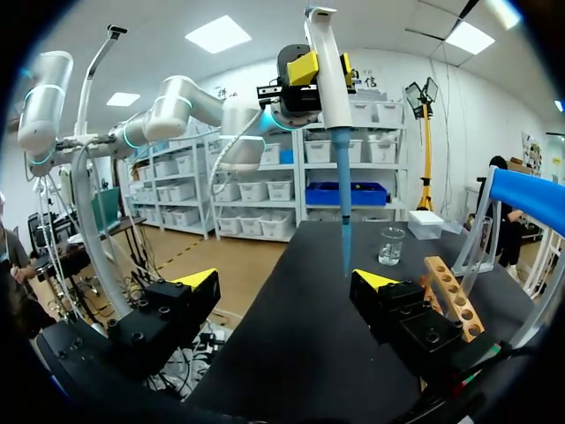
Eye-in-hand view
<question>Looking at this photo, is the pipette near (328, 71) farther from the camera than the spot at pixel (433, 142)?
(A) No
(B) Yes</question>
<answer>(A) No</answer>
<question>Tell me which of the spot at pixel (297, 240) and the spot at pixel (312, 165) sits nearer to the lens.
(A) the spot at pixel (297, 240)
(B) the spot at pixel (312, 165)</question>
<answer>(A) the spot at pixel (297, 240)</answer>
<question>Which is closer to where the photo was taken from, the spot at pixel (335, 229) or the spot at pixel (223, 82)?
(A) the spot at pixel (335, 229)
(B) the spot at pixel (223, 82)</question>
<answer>(A) the spot at pixel (335, 229)</answer>
